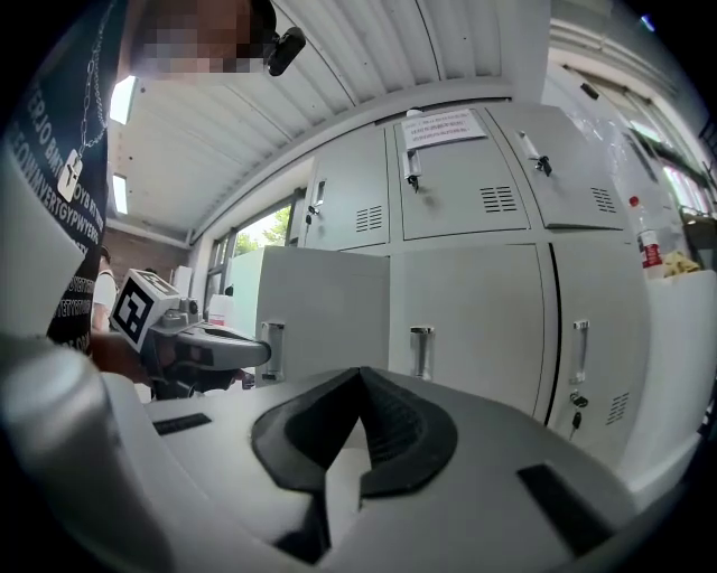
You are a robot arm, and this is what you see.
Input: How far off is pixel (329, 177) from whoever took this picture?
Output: 49.6 cm
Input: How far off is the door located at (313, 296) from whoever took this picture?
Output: 32.1 cm
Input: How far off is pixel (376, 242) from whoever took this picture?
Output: 38.0 cm
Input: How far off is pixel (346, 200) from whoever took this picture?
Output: 44.4 cm
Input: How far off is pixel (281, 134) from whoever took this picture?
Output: 129.2 cm
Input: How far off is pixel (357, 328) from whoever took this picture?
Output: 34.0 cm
